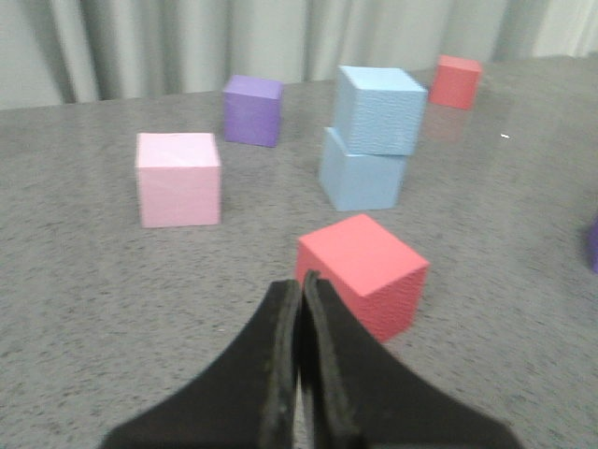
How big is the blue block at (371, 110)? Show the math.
Physical size ~ 7.7 cm
Endpoints: (336, 109), (423, 112)
Size in the image = sqrt((423 - 336)**2 + (112 - 109)**2) = 87 px
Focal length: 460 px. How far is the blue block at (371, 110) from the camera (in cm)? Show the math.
Distance = focal length * physical size / size in the image = 460 * 7.7 / 87 = 40.7 cm
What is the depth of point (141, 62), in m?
0.609
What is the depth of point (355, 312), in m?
0.273
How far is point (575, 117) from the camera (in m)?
0.722
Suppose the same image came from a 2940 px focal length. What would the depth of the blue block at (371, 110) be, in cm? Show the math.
Distance = focal length * physical size / size in the image = 2940 * 7.7 / 87 = 260.2 cm
